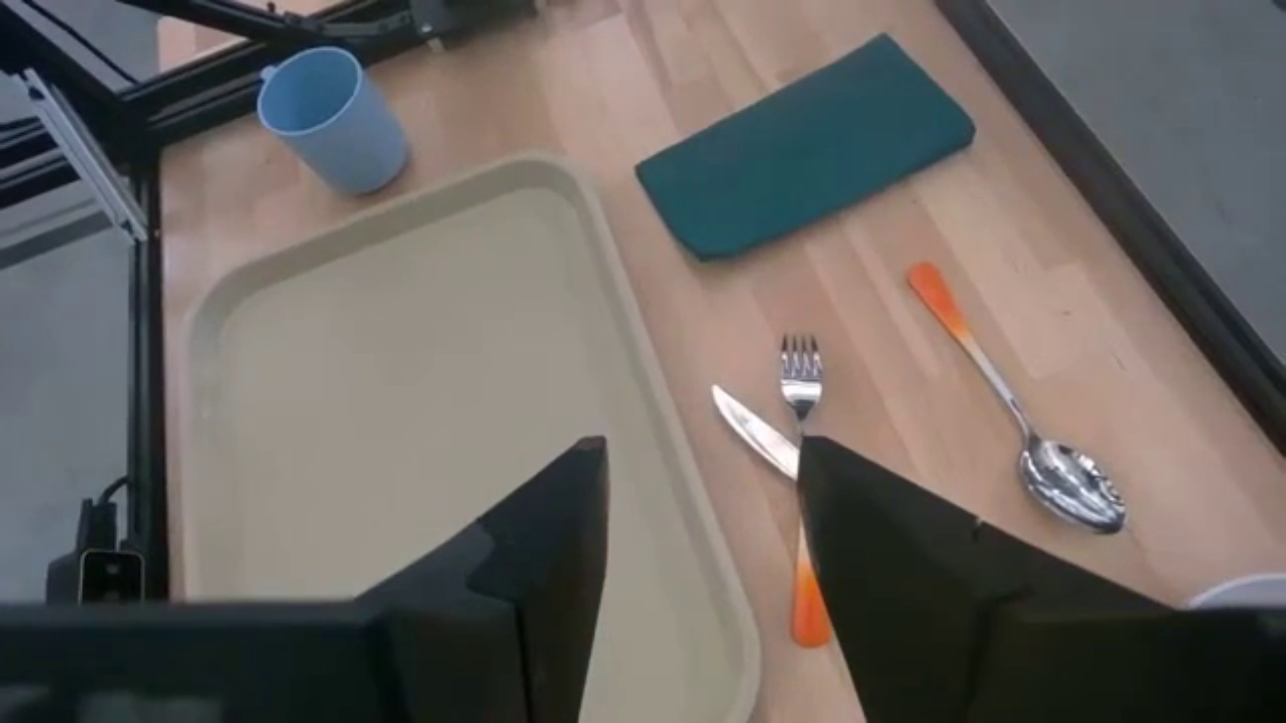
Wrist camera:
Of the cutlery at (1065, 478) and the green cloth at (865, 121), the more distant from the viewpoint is the green cloth.
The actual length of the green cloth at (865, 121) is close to 0.231 m.
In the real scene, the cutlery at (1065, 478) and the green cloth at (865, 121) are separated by 0.291 m, point to point.
